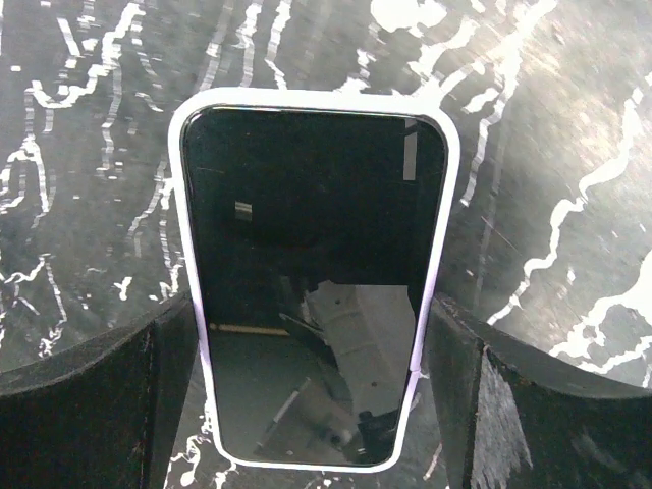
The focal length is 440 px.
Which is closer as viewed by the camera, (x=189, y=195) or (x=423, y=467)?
(x=189, y=195)

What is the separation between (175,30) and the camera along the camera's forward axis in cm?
19.2

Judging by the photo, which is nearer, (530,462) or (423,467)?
(530,462)

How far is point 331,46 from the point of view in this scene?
17.1cm

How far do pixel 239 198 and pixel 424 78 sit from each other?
8.7 centimetres

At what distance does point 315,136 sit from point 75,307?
21.9cm

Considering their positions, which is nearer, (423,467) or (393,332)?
(393,332)

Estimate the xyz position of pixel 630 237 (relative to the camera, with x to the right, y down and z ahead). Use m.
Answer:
(0.108, -0.002, 0.153)

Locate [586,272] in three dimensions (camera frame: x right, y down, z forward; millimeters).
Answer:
(97, 10, 161)

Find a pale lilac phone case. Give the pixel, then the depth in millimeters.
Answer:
(180, 183), 120 millimeters

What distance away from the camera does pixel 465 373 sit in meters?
0.100

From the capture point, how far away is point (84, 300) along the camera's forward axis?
25.8 centimetres

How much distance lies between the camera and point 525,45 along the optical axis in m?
0.149

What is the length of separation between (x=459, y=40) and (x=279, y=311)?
11.3 centimetres

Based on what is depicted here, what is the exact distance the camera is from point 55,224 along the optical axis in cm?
25.0

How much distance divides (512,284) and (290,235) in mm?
96

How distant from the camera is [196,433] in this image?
0.257 meters

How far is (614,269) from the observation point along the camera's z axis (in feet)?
0.518
